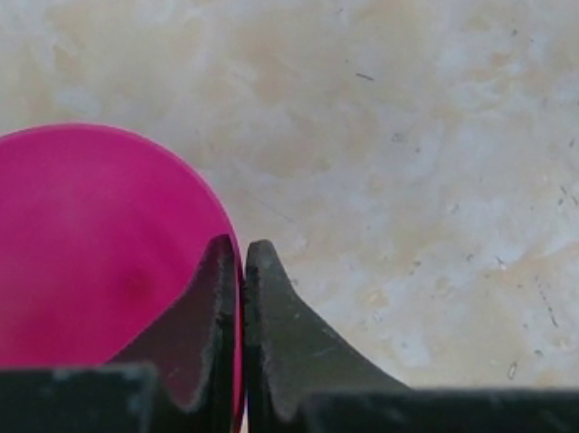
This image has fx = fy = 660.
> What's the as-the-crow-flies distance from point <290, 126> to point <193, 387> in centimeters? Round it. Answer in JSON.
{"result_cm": 23}
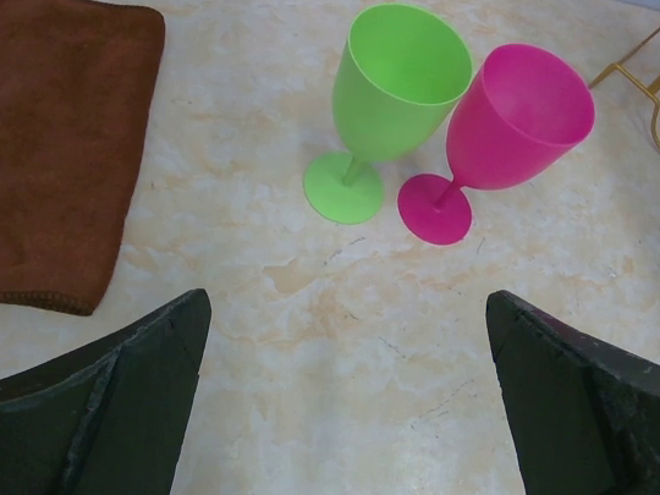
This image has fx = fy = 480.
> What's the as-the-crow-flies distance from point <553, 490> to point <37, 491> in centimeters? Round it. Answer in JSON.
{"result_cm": 10}
